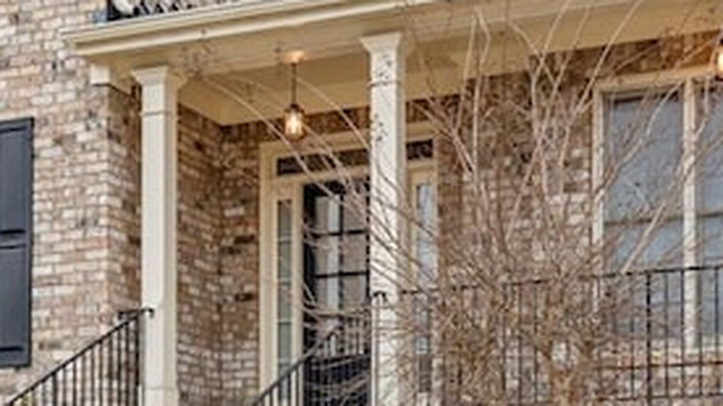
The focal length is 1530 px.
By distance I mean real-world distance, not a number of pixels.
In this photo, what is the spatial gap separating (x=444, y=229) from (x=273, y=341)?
146 inches

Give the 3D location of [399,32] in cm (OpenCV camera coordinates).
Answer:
(25, -110, 998)

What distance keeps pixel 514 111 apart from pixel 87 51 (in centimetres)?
380

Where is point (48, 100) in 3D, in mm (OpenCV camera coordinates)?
(-2245, -732, 10944)

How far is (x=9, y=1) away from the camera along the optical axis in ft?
36.9

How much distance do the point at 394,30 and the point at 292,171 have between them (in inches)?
85.0

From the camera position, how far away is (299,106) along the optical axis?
11.4 m

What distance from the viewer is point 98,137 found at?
10.8m

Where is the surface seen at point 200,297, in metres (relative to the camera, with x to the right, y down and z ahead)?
(-1.22, 0.71, 11.48)

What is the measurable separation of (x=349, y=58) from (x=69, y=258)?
242 centimetres

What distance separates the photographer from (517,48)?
1044 cm

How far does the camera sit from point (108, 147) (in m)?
10.8

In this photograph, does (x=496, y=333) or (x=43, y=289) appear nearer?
(x=496, y=333)

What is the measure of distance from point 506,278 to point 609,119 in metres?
3.67

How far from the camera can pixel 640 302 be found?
31.4ft

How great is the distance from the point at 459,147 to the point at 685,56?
10.8ft

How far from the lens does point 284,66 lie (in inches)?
435

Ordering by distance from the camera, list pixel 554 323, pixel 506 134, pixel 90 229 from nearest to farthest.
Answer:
pixel 554 323 → pixel 506 134 → pixel 90 229

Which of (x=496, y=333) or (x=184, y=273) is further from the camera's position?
(x=184, y=273)

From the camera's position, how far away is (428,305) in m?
7.46

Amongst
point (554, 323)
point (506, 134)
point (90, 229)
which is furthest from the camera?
point (90, 229)

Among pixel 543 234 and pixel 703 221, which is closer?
pixel 543 234

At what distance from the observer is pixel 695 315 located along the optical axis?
9.34 meters
